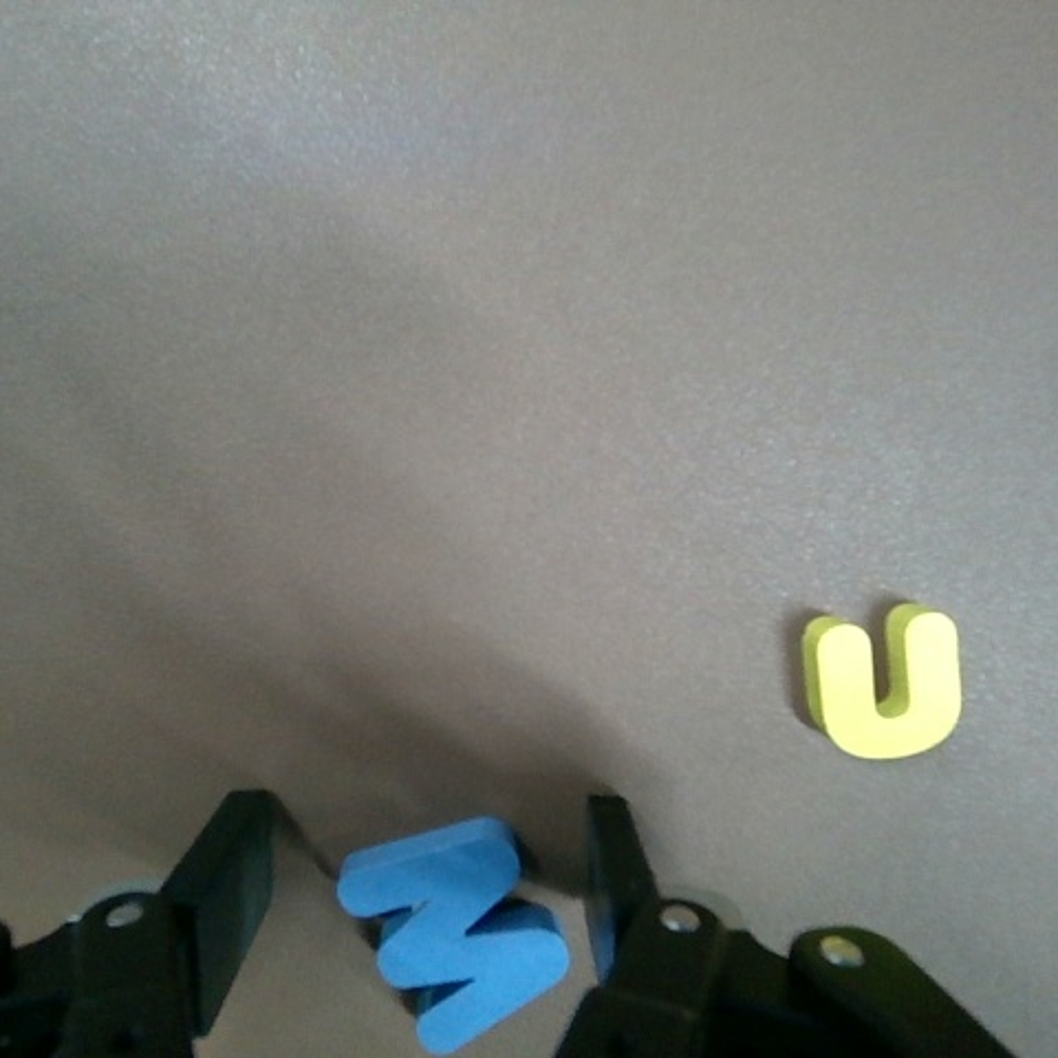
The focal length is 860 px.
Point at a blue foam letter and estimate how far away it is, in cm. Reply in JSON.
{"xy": [479, 959], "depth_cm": 14.7}
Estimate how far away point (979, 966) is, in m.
0.156
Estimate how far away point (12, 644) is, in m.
0.148
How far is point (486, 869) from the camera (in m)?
0.145
